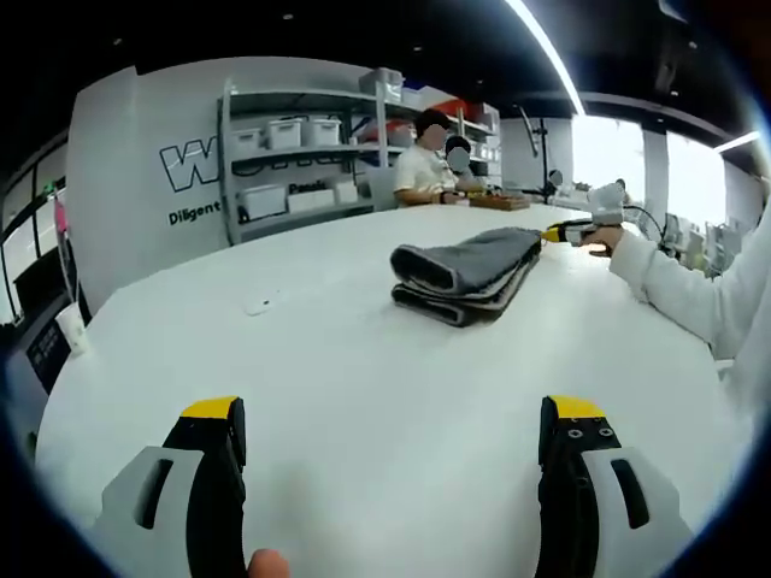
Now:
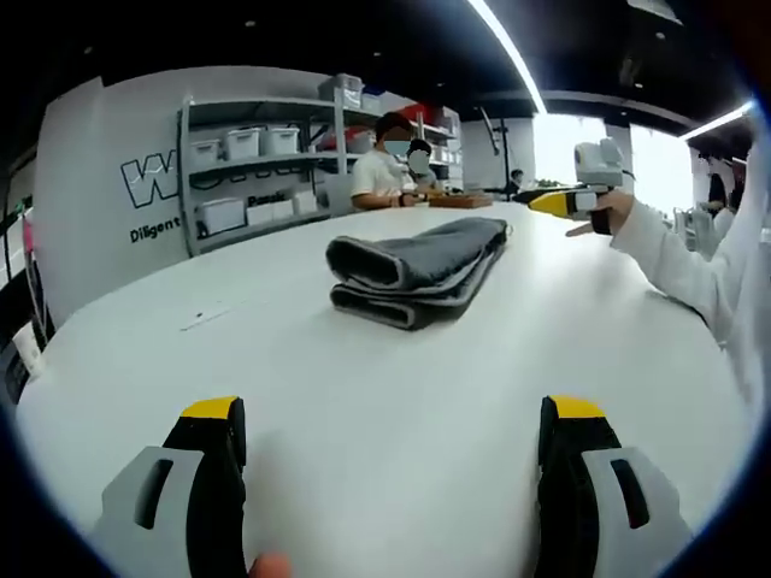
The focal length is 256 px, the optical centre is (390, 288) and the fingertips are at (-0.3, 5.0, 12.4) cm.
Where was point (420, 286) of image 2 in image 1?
[468, 292]
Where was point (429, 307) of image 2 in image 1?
[474, 309]
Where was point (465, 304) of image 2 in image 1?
[503, 307]
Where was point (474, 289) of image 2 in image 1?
[510, 295]
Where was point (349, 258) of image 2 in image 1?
[411, 264]
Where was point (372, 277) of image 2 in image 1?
[430, 281]
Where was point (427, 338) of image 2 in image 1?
[471, 337]
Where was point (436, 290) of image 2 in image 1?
[481, 296]
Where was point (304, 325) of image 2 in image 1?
[364, 319]
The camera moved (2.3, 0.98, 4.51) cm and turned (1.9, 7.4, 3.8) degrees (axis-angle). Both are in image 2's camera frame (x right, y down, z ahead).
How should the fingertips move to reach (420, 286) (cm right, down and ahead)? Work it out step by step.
Same point in image 1: (468, 292)
Lens distortion: too large to triangulate
Depth by eye ≈ 21.9 cm
Right of the camera = (x − centre x) × depth / focal length = (420 − 390) × 21.9 / 256 = 2.6 cm
Down from the camera = (y − centre y) × depth / focal length = (286 − 288) × 21.9 / 256 = -0.2 cm
Offset = (right, down, depth) − fingertips = (2.6, -0.2, 21.9) − (-0.3, 5.0, 12.4) = (2.9, -5.2, 9.5) cm
If I closed now, would that point be between the fingertips? no
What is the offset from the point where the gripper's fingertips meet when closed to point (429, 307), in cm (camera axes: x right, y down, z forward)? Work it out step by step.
Same point in image 1: (474, 309)
Lens distortion: too large to triangulate
Depth by eye ≈ 23.3 cm
Right of the camera = (x − centre x) × depth / focal length = (429 − 390) × 23.3 / 256 = 3.5 cm
Down from the camera = (y − centre y) × depth / focal length = (307 − 288) × 23.3 / 256 = 1.7 cm
Offset = (right, down, depth) − fingertips = (3.5, 1.7, 23.3) − (-0.3, 5.0, 12.4) = (3.8, -3.3, 10.9) cm
If I closed now, would that point be between the fingertips? no
